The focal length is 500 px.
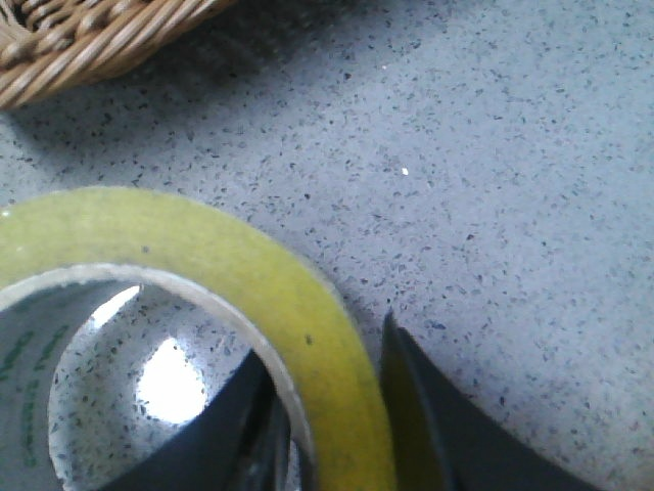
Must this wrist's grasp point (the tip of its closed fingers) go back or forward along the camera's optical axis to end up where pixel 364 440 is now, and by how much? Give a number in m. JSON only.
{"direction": "back", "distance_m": 0.019}

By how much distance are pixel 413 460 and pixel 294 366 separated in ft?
0.089

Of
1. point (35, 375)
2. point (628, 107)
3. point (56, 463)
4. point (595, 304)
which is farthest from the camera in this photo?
point (628, 107)

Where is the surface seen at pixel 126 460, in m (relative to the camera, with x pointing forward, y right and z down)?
(0.173, -0.067, 0.077)

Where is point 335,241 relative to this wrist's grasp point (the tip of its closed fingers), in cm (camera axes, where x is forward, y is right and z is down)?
(8.0, 0.2, -2.9)

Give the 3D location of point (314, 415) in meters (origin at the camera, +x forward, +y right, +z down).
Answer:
(0.096, -0.002, 0.035)

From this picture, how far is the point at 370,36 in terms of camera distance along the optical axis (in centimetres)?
21.9

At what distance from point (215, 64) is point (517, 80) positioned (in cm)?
13.0

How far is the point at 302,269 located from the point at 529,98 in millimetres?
163

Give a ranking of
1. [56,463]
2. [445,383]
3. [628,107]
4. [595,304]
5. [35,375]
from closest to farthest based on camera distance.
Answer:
[445,383]
[35,375]
[56,463]
[595,304]
[628,107]

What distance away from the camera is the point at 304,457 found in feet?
0.315

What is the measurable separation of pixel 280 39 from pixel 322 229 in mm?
84

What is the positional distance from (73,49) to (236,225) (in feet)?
0.241

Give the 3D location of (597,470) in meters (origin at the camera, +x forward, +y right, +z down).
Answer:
(0.187, 0.101, 0.087)

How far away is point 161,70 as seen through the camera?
0.206m

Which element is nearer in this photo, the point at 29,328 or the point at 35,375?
the point at 29,328

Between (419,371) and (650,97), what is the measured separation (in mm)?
204

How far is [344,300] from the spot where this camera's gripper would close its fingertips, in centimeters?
7.6

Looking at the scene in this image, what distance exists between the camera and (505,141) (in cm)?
21.4

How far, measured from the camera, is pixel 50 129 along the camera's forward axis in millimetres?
196

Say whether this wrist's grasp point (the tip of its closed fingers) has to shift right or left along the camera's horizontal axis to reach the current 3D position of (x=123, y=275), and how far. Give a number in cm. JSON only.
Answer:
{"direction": "left", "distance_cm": 4.1}

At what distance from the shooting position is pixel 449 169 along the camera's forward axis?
20.8cm

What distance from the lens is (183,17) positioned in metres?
0.141

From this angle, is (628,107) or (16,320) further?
(628,107)

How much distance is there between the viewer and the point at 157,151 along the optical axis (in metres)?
0.198

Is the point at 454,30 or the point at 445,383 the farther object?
the point at 454,30

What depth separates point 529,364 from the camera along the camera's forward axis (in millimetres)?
193
